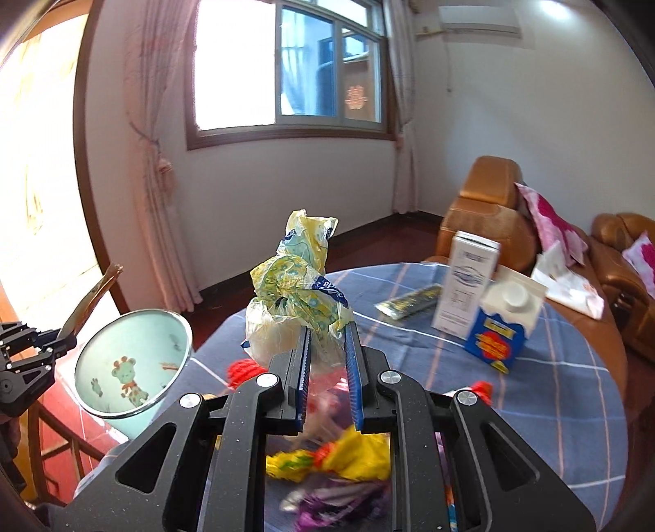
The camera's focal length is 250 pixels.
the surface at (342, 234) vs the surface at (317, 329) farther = the surface at (342, 234)
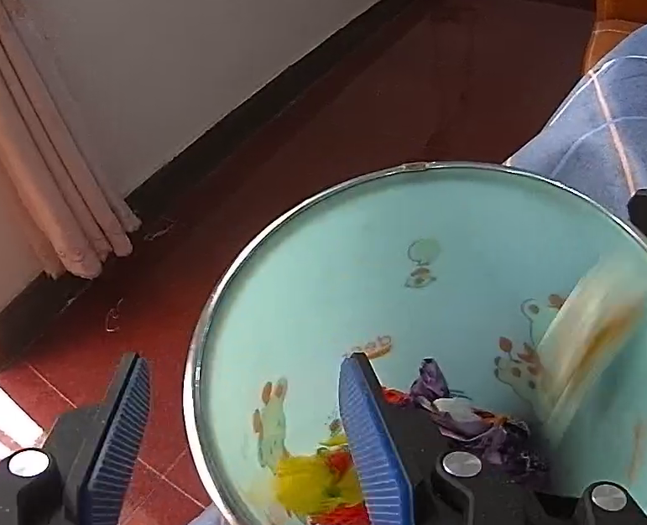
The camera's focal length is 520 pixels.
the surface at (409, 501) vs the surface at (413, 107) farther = the surface at (413, 107)
